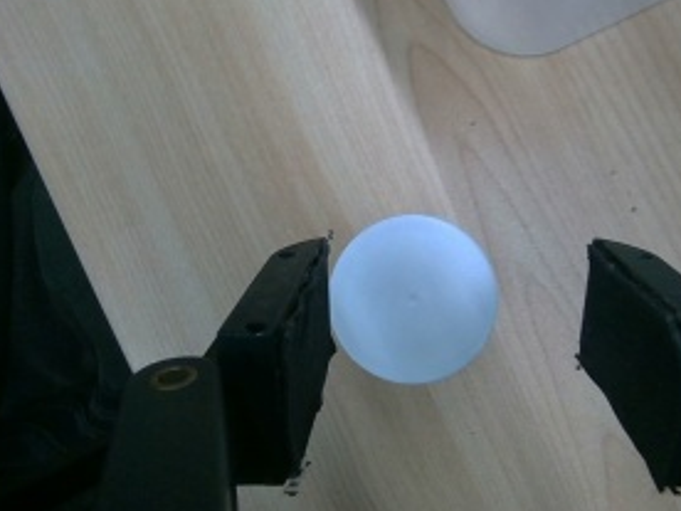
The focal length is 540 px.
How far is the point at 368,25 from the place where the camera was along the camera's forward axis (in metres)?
0.183

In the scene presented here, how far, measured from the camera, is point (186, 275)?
0.189 meters

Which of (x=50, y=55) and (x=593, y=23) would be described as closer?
(x=593, y=23)

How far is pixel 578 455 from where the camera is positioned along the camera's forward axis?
17.1 centimetres

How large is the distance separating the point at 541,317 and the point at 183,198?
127mm

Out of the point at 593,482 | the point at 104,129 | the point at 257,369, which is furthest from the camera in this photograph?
the point at 104,129

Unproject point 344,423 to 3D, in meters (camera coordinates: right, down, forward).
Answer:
(0.002, 0.056, 0.181)

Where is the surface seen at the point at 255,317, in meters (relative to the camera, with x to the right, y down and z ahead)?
(-0.012, 0.009, 0.078)

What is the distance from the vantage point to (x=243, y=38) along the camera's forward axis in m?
0.188

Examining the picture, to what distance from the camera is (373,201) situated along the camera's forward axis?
182 millimetres

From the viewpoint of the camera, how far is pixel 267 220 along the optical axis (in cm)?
18.6

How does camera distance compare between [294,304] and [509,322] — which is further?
[509,322]

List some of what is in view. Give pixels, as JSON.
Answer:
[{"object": "small white round-topped container", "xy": [415, 297]}]

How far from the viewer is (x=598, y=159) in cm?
17.2

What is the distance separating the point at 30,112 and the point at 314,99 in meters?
0.098

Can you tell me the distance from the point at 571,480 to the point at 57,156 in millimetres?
205

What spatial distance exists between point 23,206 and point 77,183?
10.2cm

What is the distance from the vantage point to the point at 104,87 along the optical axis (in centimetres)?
19.4
